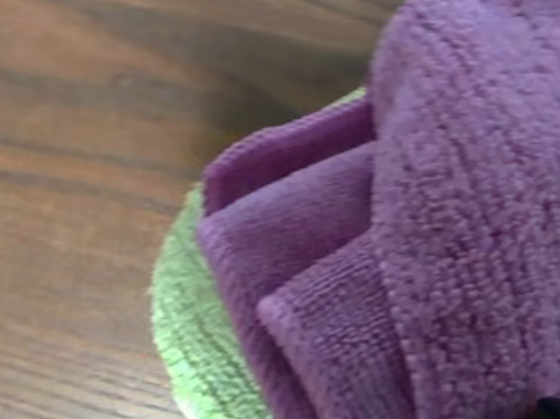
the spot at 373,28 depth (from camera): 0.236 metres
deeper of the spot at 285,58 and the spot at 490,272: The spot at 285,58
the spot at 69,248 → the spot at 373,28 length: 0.151 metres
range the spot at 490,272 to the spot at 509,325: 0.009 metres
d(the spot at 72,111, the spot at 285,58): 0.089 metres
the spot at 509,325 observed depth: 0.095 metres
the spot at 543,384 distance to camera: 0.096 metres
camera depth of the spot at 72,111: 0.229 metres
